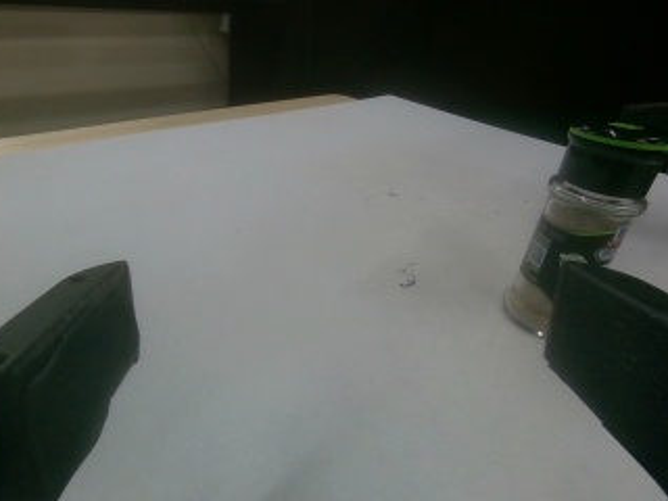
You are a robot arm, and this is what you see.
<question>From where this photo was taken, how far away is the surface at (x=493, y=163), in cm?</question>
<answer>50.2</answer>
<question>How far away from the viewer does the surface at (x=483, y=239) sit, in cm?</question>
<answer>34.4</answer>
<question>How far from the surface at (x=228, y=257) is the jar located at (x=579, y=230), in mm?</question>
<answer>187</answer>
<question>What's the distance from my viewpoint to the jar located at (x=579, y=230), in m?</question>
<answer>0.230</answer>
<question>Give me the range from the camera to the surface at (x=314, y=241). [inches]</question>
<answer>11.9</answer>
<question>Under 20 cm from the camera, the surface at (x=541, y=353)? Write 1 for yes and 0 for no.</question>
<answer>0</answer>
